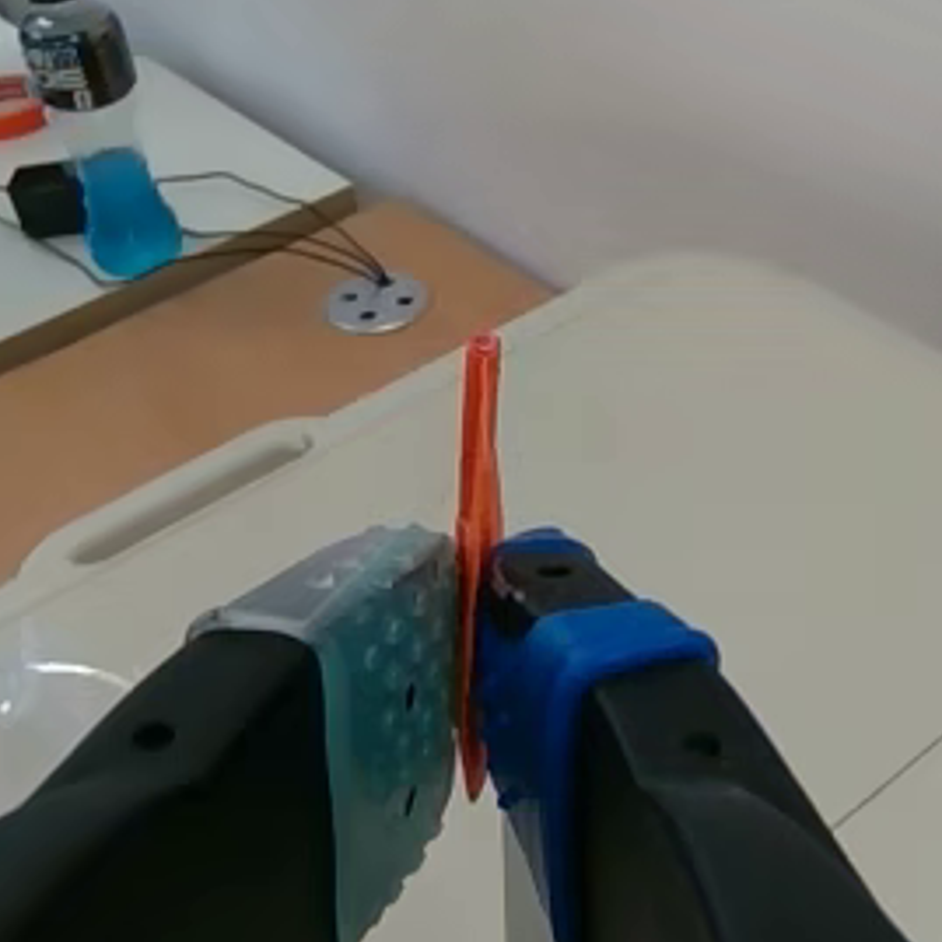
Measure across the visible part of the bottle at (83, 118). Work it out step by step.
Physical size ≈ 5.8 cm
Edge pixels: (56, 128), (135, 102)
Size in pixels = √((135 − 56)² + (128 − 102)²) = 83 px
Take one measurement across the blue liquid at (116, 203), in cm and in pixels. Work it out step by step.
Physical size ≈ 8.9 cm
Edge pixels: (92, 155), (149, 268)
Size in pixels = √((149 − 92)² + (268 − 155)²) = 127 px
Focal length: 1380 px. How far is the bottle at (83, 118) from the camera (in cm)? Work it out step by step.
Depth = focal length × physical size ÷ size in pixels = 1380 × 5.8 ÷ 83 = 96.4 cm
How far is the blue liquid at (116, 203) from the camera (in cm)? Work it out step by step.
Depth = focal length × physical size ÷ size in pixels = 1380 × 8.9 ÷ 127 = 96.7 cm
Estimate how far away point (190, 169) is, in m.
1.138
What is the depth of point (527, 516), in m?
0.505
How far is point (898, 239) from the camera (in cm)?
72.8
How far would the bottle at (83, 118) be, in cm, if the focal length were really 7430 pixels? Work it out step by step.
Depth = focal length × physical size ÷ size in pixels = 7430 × 5.8 ÷ 83 = 519.2 cm
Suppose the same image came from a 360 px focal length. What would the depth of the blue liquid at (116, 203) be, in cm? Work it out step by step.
Depth = focal length × physical size ÷ size in pixels = 360 × 8.9 ÷ 127 = 25.2 cm
